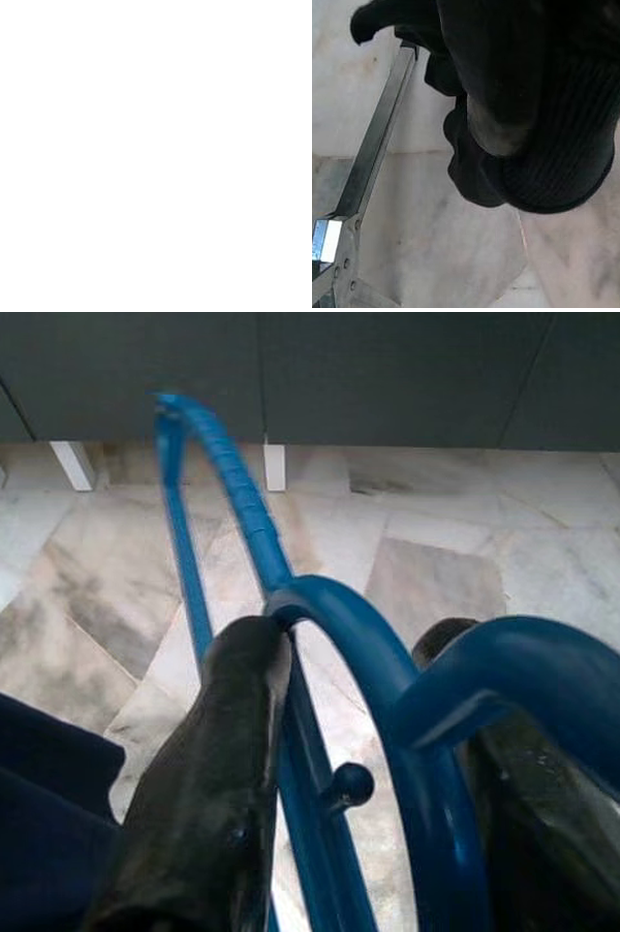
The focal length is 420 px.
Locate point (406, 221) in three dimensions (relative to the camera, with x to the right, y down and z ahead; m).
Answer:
(-0.095, 0.111, 0.700)

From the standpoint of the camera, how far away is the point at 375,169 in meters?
0.587

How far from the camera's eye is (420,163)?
68.3 centimetres

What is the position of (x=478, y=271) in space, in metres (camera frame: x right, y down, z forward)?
(0.022, 0.196, 0.697)

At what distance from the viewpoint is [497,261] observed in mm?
692

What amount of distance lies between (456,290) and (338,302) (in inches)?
12.98

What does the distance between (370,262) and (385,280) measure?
39 mm

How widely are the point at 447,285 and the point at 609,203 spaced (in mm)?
300

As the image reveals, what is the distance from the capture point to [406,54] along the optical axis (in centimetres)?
65.2

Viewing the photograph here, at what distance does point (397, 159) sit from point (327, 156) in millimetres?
106

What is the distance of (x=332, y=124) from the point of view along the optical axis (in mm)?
686

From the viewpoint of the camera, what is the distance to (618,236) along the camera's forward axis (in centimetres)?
65.3

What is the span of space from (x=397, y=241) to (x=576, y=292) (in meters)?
0.307

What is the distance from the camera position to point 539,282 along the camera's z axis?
2.238 ft

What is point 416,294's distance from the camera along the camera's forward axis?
2.343 feet

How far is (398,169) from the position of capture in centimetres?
68.7

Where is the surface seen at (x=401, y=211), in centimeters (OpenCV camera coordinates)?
(-10.2, 9.3, 69.8)

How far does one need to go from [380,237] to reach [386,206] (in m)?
0.054
